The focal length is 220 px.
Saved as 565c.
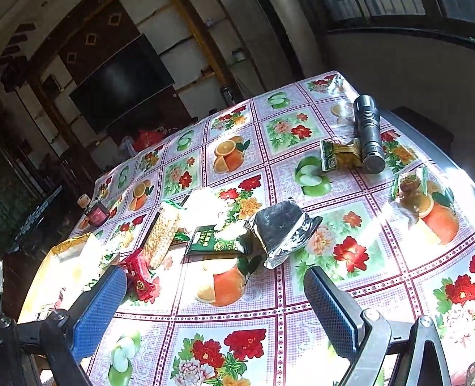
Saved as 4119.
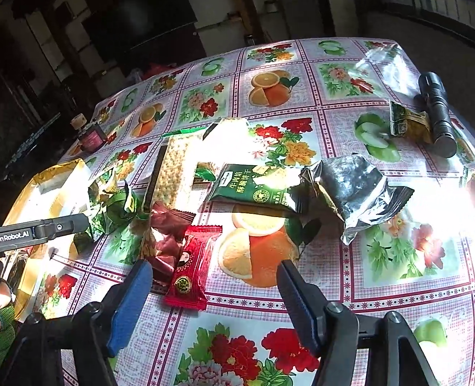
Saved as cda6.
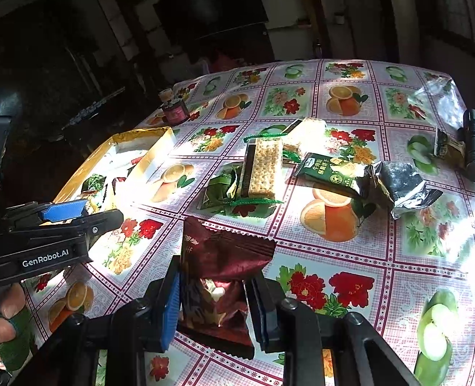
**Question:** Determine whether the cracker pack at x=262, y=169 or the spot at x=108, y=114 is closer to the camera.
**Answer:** The cracker pack at x=262, y=169.

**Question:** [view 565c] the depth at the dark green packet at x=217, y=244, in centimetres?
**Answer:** Looks like 26.9 centimetres.

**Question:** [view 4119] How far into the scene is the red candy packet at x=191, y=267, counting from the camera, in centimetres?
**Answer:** Somewhere near 15.4 centimetres.

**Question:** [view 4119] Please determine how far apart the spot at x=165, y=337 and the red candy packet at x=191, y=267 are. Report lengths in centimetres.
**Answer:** About 5.9 centimetres apart.

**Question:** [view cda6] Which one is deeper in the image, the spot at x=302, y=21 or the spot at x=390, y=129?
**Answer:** That's the spot at x=302, y=21.

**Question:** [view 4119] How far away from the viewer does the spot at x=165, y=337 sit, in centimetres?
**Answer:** Estimated at 13.2 centimetres.

